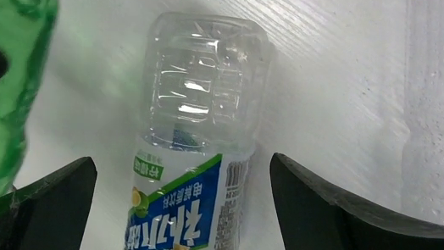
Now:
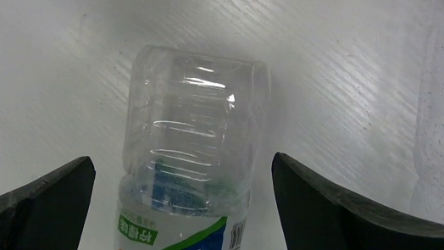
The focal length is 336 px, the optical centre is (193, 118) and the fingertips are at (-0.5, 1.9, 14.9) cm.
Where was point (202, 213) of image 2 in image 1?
[199, 150]
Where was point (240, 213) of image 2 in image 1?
[235, 155]
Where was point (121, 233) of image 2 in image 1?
[135, 172]
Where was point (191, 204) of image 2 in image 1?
[191, 142]
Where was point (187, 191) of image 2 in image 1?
[188, 132]
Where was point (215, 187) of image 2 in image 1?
[212, 130]
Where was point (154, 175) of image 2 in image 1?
[161, 118]
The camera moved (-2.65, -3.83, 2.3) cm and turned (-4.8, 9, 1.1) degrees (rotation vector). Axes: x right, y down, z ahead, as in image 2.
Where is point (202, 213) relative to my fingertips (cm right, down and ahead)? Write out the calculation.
Match in image 1: (199, 150)
Lens distortion: small
Without the rotation = (199, 150) rotated by (4.8, -9, -1.1) degrees = (146, 122)
Disparity in y = 122 - 213 = -91 px
Pixels from centre = 122 - 118 = 4 px
Depth = (focal length · move down - pixels from centre · move ahead) / disparity = (336 · (-3.83) - 4 · 2.3) / (-91) = (-1286.88 - 9.2) / (-91) = -1296.08 / (-91) = 14.2 cm
Right of the camera = (x - centre x) · depth / focal length = (202 - 193) · 14.2 / 336 = 0.4 cm
Down from the camera = (y - centre y) · depth / focal length = (213 - 118) · 14.2 / 336 = 4.0 cm
From the fingertips = (right, down, depth) - fingertips = (0.4, 4.0, 14.2) - (-0.5, 1.9, 14.9) = (0.9, 2.1, -0.7) cm
Is that point where the fingertips would close? yes
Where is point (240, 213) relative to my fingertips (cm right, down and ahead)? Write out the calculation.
Match in image 1: (235, 155)
Lens distortion: small
Without the rotation = (235, 155) rotated by (4.8, -9, -1.1) degrees = (182, 126)
Disparity in y = 126 - 213 = -87 px
Pixels from centre = 126 - 118 = 8 px
Depth = (focal length · move down - pixels from centre · move ahead) / disparity = (336 · (-3.83) - 8 · 2.3) / (-87) = (-1286.88 - 18.4) / (-87) = -1305.28 / (-87) = 15.0 cm
Right of the camera = (x - centre x) · depth / focal length = (240 - 193) · 15.0 / 336 = 2.1 cm
Down from the camera = (y - centre y) · depth / focal length = (213 - 118) · 15.0 / 336 = 4.2 cm
From the fingertips = (right, down, depth) - fingertips = (2.1, 4.2, 15.0) - (-0.5, 1.9, 14.9) = (2.6, 2.3, 0.1) cm
Is that point where the fingertips would close? maybe
